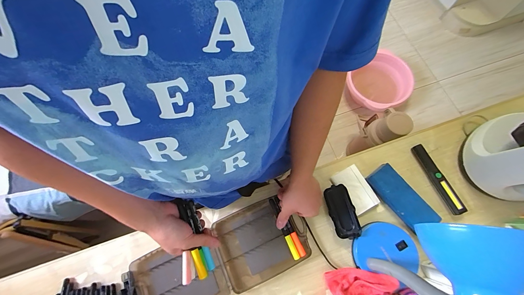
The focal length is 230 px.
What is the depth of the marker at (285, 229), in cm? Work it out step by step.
Edge pixels: (272, 198), (298, 259)
Actual size parallel to the image plane ≈ 14.6 cm
Size in pixels = sqrt((298 - 272)^2 + (259 - 198)^2) = 66 px
Distance = focal length * actual size / size in pixels = 230 * 14.6 / 66 = 50.9 cm
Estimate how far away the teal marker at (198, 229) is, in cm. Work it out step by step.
Edge pixels: (188, 200), (212, 270)
Actual size parallel to the image plane ≈ 13.2 cm
Size in pixels = sqrt((212 - 188)^2 + (270 - 200)^2) = 74 px
Distance = focal length * actual size / size in pixels = 230 * 13.2 / 74 = 41.0 cm
